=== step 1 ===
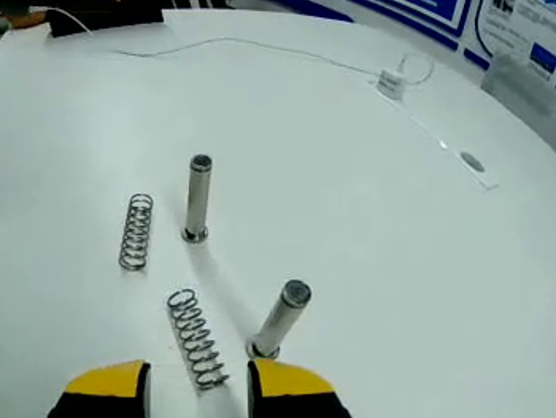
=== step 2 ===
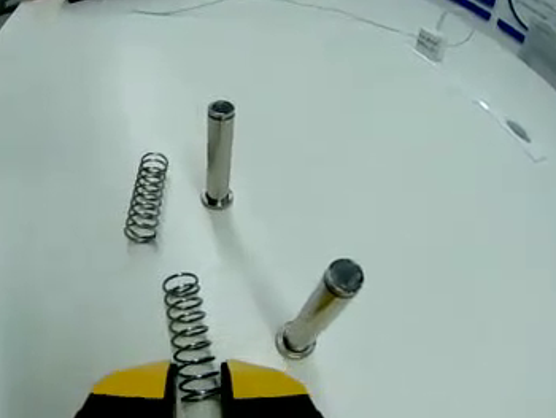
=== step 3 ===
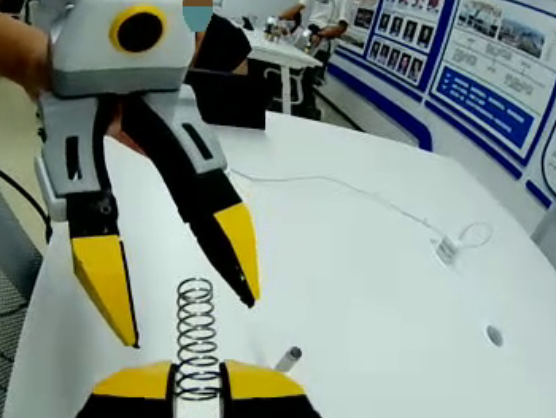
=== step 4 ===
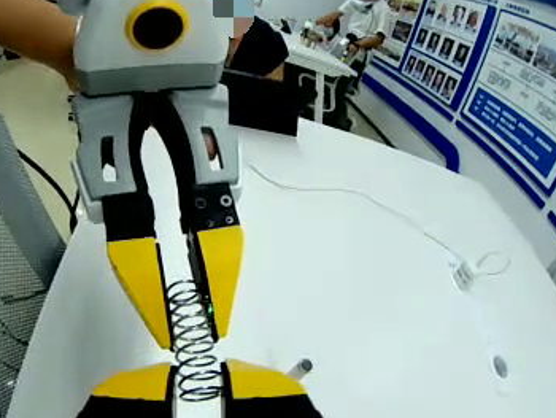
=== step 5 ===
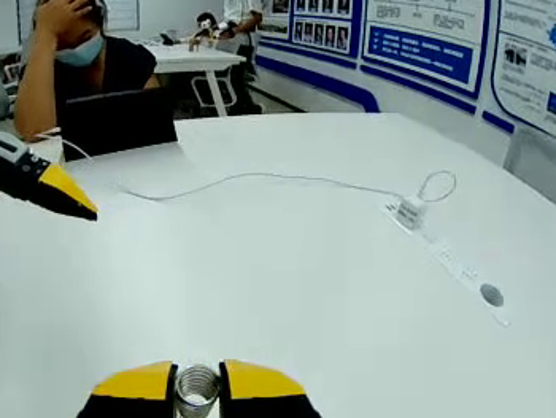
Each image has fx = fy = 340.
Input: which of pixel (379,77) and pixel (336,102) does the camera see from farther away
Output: It's pixel (336,102).
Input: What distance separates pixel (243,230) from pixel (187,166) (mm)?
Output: About 204 millimeters.
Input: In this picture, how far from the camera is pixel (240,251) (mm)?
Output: That's 372 millimeters.
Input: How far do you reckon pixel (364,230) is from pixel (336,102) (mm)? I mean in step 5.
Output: Roughly 2958 millimeters.
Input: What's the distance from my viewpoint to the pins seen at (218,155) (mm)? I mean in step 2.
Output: Depth: 147 millimeters.
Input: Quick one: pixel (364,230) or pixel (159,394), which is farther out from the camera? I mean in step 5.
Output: That would be pixel (364,230).
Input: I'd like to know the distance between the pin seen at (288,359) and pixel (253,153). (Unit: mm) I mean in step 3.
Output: Best guess: 441 millimeters.
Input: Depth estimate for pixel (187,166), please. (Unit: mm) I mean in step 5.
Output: Its depth is about 546 millimeters.
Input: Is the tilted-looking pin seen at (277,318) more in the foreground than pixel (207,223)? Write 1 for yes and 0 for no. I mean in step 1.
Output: 1
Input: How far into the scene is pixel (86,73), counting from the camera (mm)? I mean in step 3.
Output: It's roughly 134 millimeters from the lens.
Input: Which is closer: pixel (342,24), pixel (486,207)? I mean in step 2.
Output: That's pixel (486,207).
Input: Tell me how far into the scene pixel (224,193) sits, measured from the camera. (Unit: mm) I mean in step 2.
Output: Pixel (224,193) sits about 168 millimeters away.
